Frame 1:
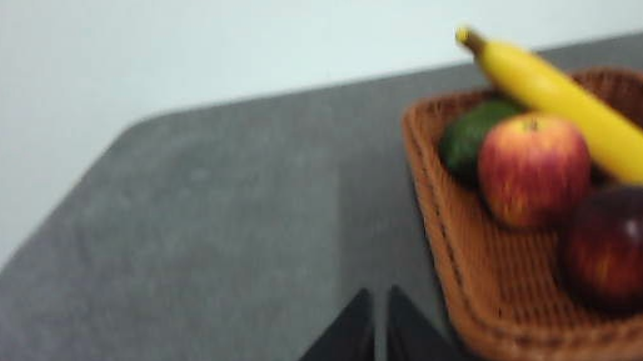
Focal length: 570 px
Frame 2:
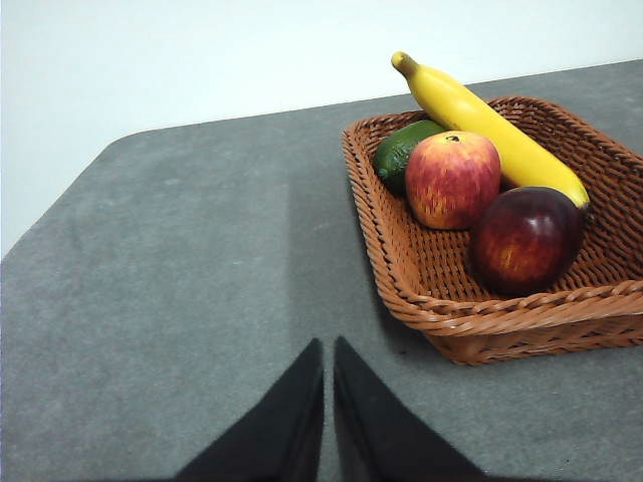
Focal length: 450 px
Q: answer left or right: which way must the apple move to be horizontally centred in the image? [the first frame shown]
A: left
